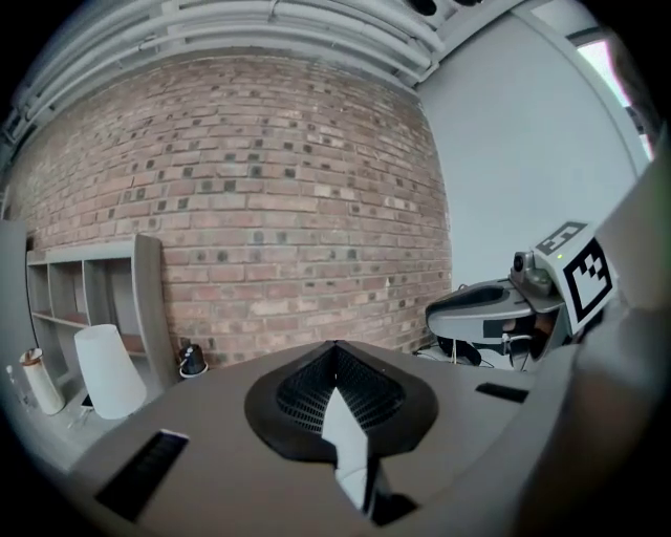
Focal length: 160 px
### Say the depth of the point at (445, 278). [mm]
818 mm.

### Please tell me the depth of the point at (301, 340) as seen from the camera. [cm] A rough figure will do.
Somewhere near 52 cm.

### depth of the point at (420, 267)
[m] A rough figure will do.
It's about 0.73 m away.

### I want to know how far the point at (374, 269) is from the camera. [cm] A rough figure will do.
That's 63 cm.

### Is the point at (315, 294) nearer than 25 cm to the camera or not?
no

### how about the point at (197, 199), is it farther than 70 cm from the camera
no

